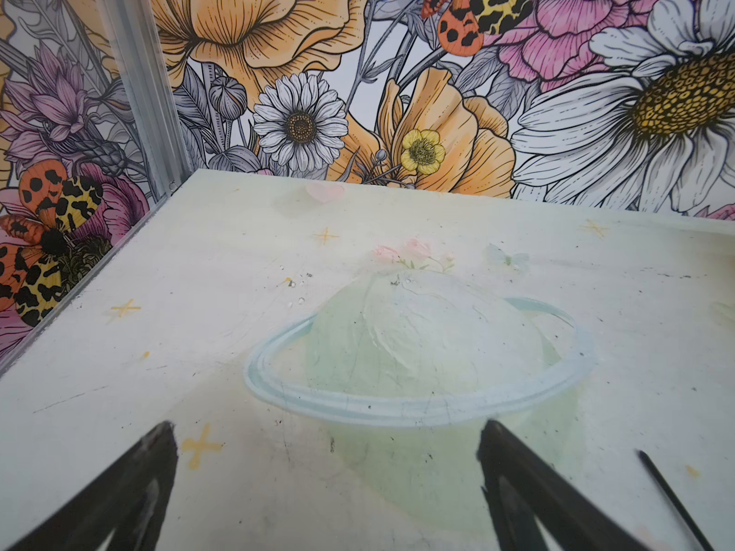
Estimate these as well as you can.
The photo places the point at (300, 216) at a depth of 36cm.
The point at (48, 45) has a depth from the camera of 24cm.
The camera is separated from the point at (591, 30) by 35cm.
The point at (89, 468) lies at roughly 16cm from the camera.
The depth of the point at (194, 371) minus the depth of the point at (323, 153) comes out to -22cm.
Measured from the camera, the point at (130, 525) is 7cm away.
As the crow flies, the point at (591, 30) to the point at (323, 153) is 32cm.
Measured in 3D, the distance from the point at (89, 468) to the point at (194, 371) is 7cm.
